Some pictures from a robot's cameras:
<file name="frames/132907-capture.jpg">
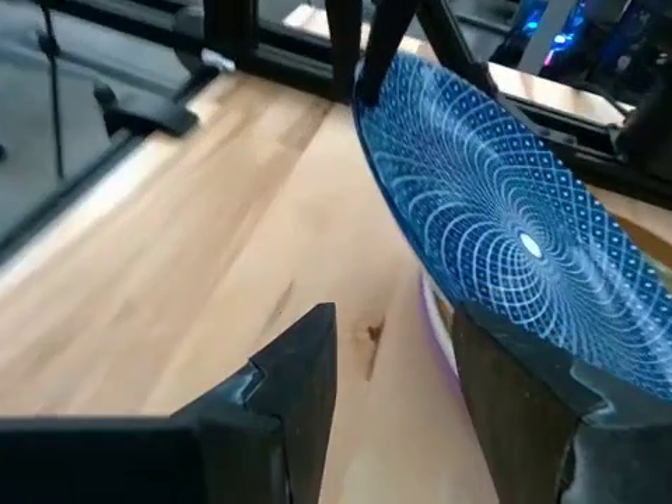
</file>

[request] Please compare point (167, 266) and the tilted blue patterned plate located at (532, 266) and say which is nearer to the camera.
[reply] tilted blue patterned plate located at (532, 266)
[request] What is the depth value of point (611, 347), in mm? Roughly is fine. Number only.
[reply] 180
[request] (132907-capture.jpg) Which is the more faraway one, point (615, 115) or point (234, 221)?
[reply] point (615, 115)
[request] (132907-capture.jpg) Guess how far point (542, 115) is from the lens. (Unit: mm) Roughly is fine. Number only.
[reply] 387
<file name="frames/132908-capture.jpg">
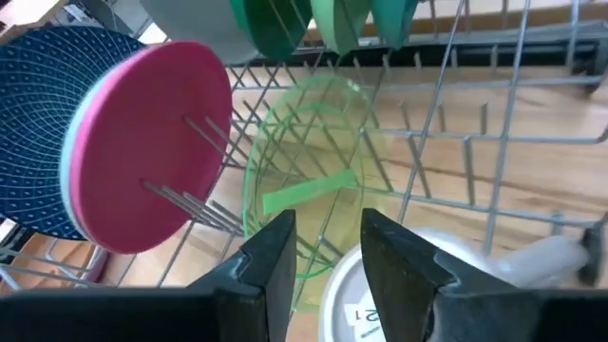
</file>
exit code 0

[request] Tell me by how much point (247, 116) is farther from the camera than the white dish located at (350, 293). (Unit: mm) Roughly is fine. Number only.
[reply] 330
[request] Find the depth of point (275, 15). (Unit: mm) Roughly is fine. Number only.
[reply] 351
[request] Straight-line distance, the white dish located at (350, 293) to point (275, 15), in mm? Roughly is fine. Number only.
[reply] 312
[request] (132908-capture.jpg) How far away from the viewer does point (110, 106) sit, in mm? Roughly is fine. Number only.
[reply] 206
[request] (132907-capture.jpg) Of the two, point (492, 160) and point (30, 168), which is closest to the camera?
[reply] point (492, 160)
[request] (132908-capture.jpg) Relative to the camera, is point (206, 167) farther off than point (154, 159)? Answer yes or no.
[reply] yes
